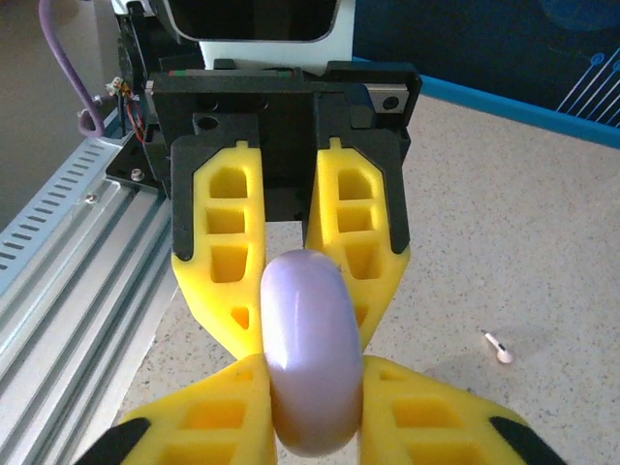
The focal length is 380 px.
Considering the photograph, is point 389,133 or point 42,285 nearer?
point 389,133

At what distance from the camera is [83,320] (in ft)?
1.035

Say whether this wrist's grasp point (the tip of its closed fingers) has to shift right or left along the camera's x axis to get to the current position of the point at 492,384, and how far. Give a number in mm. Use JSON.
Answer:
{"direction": "right", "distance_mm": 164}

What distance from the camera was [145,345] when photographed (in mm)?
314

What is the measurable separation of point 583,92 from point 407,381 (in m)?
0.774

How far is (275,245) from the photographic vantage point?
392mm

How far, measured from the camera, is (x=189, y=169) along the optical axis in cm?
10.8

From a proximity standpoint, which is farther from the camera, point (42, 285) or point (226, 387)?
point (42, 285)

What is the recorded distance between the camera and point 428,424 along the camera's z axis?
0.231 ft

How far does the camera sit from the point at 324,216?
0.359ft

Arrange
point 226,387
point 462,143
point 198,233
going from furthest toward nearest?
point 462,143, point 198,233, point 226,387

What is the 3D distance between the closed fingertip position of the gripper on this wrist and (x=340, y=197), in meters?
0.055

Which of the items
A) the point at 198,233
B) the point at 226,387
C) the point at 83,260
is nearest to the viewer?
the point at 226,387

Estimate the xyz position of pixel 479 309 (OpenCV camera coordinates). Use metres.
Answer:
(0.172, 0.075, 0.388)

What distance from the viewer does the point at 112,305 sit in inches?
12.88

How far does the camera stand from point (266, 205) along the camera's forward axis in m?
0.160

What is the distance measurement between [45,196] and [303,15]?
1.231ft

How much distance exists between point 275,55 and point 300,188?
0.051 meters

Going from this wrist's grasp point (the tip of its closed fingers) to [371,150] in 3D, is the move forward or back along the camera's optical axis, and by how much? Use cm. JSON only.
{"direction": "forward", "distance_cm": 2.3}

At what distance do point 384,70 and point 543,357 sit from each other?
356mm

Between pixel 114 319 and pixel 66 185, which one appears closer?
pixel 114 319

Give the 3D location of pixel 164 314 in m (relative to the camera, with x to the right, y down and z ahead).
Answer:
(-0.128, 0.068, 0.329)

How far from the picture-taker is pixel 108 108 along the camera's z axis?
467 mm

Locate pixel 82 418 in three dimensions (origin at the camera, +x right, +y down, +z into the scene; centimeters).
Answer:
(-16.8, 13.4, 27.5)

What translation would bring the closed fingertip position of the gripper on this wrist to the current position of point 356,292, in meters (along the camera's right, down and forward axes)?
(0.011, -0.020, 0.010)

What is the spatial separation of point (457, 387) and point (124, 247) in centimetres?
33.5

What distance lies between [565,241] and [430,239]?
185mm
